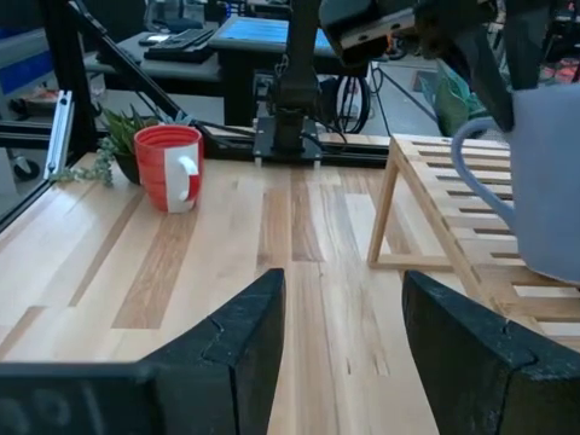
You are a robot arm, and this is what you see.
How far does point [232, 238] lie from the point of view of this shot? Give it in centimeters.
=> 54.5 centimeters
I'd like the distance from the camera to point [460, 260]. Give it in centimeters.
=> 24.7 centimeters
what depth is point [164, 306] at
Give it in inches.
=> 16.9 inches
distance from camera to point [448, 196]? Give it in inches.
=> 12.2 inches
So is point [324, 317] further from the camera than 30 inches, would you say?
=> no
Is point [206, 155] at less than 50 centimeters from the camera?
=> no
